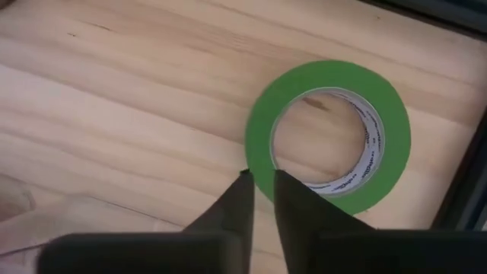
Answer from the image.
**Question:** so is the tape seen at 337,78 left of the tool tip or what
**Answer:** no

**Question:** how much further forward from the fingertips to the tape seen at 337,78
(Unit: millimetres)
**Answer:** about 66mm

